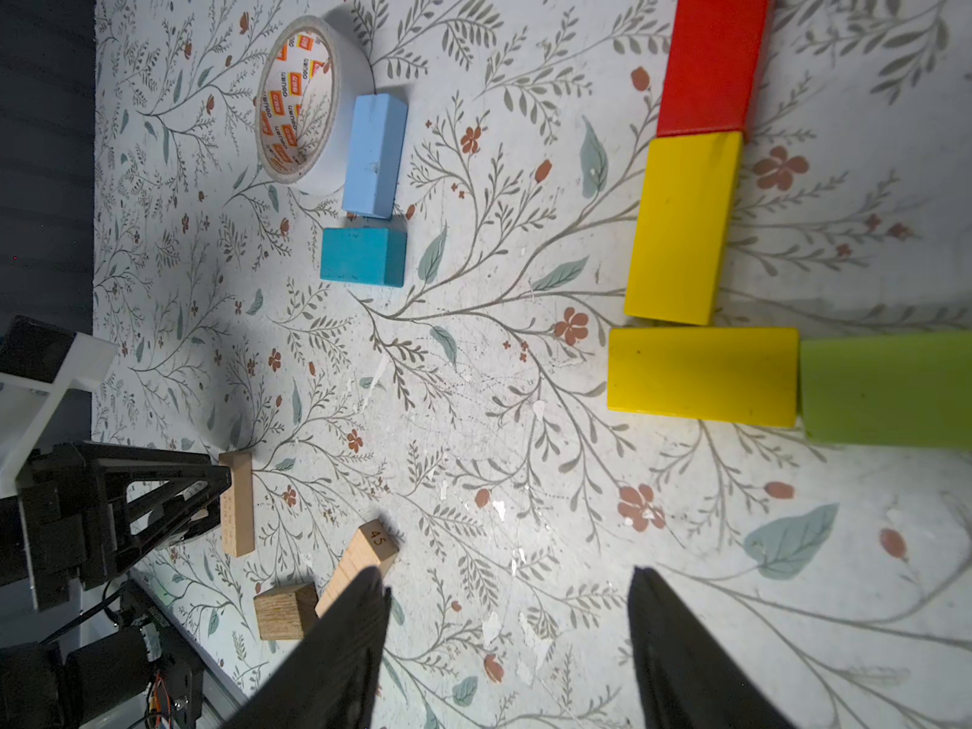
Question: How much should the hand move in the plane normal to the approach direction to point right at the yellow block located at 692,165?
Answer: Move the gripper 62 mm right and 80 mm up.

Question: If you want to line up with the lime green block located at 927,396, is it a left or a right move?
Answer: From what I can see, right.

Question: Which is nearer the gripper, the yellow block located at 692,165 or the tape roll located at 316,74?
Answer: Closer one's the yellow block.

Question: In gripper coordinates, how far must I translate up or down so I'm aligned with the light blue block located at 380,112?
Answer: You'd move 100 mm up.

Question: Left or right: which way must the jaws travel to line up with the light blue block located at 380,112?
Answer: Confirmed: left.

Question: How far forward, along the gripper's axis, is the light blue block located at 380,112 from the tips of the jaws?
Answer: 196 mm or so.

